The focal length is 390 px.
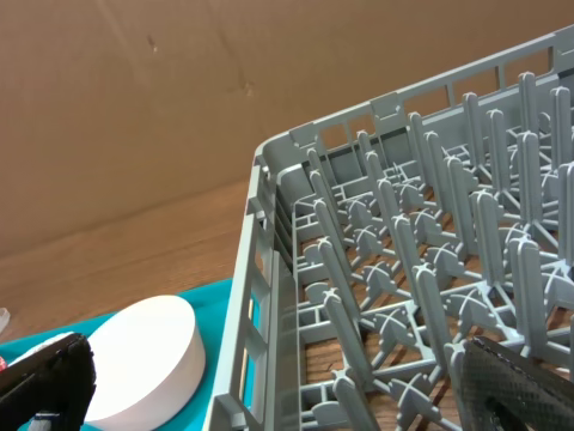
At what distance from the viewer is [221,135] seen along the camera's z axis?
61.8 cm

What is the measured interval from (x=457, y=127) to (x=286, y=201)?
0.679ft

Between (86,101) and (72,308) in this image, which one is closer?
(72,308)

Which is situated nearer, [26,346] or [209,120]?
[26,346]

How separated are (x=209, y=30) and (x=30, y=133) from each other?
14.58 inches

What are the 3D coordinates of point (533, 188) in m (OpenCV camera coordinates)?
(0.192, -0.021, 0.304)

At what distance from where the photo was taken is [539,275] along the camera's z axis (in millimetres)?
209

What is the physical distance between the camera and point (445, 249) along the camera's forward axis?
29.8cm

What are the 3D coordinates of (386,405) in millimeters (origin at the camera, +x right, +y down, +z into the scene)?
(65, 123, 253)

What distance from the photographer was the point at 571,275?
269 millimetres

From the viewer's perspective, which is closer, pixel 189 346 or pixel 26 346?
pixel 189 346

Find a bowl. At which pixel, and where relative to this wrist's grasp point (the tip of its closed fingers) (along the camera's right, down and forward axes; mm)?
[141, 358], offset (-112, 78, 207)

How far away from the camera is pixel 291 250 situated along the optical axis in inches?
15.61

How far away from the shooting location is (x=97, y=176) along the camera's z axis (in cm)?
68.3

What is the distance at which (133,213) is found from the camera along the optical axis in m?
0.717

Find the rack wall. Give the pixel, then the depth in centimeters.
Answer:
(287, 314), 30.3 centimeters

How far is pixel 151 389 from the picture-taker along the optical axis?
0.884 ft

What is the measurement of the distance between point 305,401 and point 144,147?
1.689ft

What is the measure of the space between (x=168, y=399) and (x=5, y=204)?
0.668 m
